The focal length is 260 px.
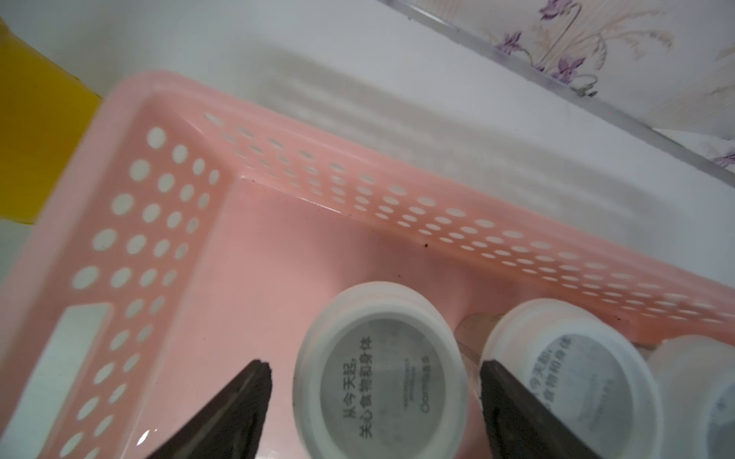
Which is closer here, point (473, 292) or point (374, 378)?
point (374, 378)

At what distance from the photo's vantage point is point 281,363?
0.164 m

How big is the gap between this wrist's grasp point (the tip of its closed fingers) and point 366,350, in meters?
0.008

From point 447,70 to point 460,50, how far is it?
2.4cm

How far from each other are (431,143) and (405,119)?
28 millimetres

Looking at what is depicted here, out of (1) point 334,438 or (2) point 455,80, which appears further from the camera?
(2) point 455,80

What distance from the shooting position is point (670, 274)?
10.9 cm

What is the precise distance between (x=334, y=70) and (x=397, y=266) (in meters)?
0.154

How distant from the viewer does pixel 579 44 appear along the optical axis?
0.225 metres

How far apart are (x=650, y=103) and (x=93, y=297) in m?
0.427

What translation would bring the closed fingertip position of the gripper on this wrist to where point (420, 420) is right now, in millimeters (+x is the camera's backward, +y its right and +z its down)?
(-1, 20, 17)

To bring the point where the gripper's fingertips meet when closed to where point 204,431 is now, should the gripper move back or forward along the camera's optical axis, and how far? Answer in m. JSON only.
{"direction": "back", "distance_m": 0.027}

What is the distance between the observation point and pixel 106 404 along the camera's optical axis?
0.133 m

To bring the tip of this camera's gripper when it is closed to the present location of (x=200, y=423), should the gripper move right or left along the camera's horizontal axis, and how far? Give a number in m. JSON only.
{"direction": "left", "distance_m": 0.046}

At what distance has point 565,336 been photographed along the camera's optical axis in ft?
0.347

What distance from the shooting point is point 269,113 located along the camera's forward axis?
0.107m

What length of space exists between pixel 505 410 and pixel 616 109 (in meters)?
0.316

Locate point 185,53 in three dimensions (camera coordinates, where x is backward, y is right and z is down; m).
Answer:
(-0.193, -0.136, -0.122)

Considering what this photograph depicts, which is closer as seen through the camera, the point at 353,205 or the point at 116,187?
the point at 116,187

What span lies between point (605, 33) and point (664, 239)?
0.169m

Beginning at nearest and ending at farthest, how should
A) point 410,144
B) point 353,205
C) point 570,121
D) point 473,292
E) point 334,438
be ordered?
point 334,438 < point 353,205 < point 473,292 < point 410,144 < point 570,121

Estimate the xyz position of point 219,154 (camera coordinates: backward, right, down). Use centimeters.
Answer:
(-15.4, -8.8, -4.1)

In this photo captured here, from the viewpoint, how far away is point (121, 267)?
4.67 inches

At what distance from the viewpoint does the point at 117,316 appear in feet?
0.406

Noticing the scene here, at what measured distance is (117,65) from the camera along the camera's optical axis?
0.186m

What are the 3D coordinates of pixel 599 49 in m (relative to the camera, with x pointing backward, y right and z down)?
(-0.222, 0.202, -0.145)

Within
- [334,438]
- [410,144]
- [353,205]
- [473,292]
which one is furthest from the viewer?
[410,144]
